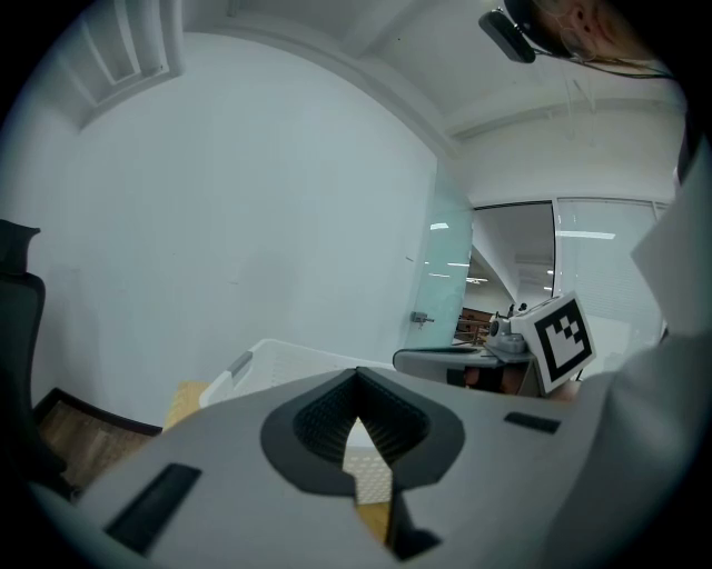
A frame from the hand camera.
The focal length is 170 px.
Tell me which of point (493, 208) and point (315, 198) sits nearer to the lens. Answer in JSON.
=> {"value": "point (315, 198)"}
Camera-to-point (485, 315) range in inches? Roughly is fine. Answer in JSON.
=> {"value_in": 151}
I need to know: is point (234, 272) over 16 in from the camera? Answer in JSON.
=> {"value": true}
